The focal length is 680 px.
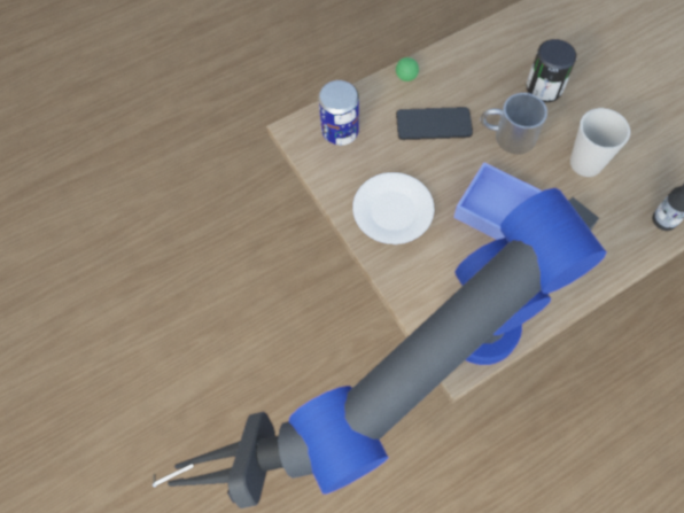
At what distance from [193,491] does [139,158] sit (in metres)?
1.068

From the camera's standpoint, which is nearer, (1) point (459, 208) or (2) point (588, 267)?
(2) point (588, 267)

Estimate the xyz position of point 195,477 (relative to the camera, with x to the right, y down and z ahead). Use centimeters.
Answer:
(-19.7, 29.9, 94.0)

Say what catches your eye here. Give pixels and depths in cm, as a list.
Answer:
- plate (393, 208): 124.2 cm
- tray (491, 200): 124.5 cm
- cup (599, 133): 123.9 cm
- can (551, 69): 124.4 cm

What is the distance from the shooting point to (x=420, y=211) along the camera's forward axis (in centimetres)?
123.2

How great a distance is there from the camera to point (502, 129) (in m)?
1.256

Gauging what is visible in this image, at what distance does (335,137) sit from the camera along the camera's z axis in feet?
4.196

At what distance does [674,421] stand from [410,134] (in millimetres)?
1179

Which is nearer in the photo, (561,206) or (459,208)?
(561,206)

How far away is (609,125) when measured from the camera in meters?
1.212

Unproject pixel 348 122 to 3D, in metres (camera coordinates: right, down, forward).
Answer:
(0.012, -0.247, 1.240)

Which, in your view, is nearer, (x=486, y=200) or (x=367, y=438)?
(x=367, y=438)

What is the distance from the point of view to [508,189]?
1.253 metres

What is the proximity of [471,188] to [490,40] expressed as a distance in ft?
1.282

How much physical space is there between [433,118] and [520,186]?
8.85 inches

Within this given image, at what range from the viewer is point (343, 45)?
243.4cm

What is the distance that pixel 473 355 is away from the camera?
109.3 cm

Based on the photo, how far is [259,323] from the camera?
200.8 cm
